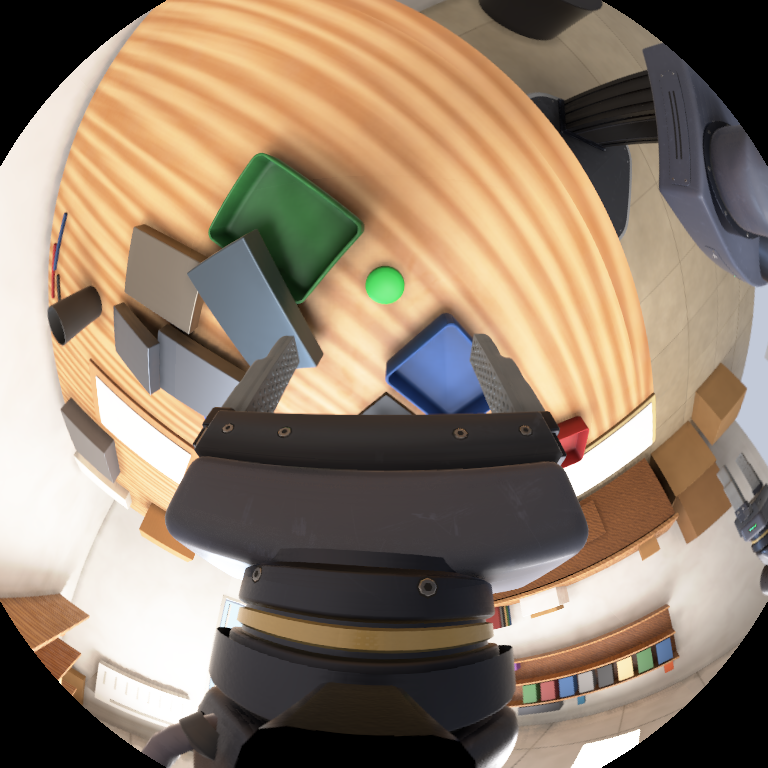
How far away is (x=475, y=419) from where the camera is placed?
76 millimetres

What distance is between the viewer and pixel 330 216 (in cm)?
21.8

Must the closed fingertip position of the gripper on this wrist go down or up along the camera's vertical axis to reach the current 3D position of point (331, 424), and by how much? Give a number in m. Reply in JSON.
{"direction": "down", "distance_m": 0.035}

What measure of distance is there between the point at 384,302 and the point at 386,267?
0.037 metres

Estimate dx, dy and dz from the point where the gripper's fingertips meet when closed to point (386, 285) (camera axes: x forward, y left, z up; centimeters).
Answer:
(9.0, -0.3, 7.5)

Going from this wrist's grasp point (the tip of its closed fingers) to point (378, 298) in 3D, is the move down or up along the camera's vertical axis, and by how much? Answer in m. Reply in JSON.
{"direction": "up", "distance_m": 0.064}

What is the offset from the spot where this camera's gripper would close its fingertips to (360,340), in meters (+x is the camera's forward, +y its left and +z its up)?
(0.141, 0.027, 0.027)

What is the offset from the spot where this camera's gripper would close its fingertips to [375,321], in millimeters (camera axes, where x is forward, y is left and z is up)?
(126, 9, 46)

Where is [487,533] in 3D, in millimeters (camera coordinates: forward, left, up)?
(46, -22, -31)

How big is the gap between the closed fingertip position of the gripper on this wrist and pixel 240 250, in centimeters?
14.9

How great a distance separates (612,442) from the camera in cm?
39.6

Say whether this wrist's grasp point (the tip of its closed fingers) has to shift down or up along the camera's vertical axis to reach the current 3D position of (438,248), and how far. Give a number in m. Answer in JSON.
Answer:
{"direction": "up", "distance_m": 0.112}

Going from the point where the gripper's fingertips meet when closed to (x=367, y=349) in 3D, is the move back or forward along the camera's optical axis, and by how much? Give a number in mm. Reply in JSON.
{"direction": "forward", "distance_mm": 147}

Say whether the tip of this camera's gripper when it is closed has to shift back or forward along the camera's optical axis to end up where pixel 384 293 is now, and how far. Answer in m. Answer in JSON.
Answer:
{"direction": "forward", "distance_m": 0.095}

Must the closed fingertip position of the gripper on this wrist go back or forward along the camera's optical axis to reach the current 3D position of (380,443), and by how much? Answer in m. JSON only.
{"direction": "back", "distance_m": 0.093}

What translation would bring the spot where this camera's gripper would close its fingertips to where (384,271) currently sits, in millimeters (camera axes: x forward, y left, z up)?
(82, -1, 87)

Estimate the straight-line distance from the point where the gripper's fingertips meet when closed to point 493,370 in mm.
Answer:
69

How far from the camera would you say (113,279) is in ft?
0.768

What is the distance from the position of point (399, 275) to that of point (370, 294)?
0.116ft

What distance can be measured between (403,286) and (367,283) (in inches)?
1.43
